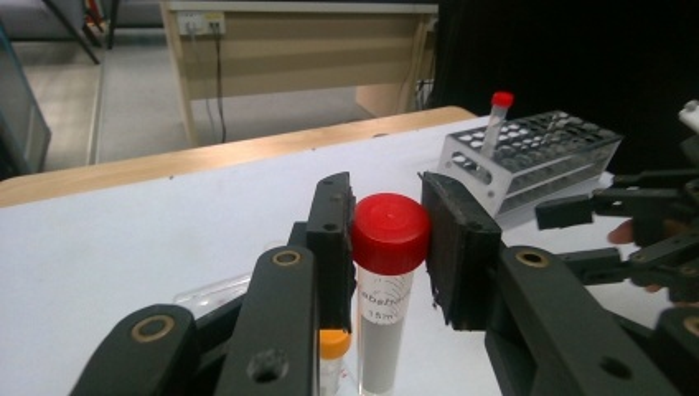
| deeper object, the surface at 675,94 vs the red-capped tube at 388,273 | surface at 675,94 |
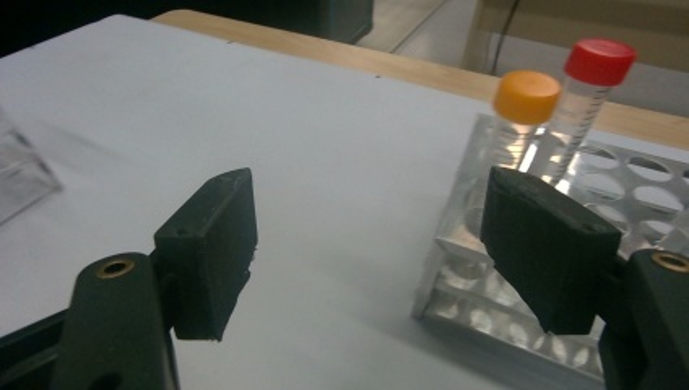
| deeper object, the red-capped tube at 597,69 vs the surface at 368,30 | surface at 368,30 |
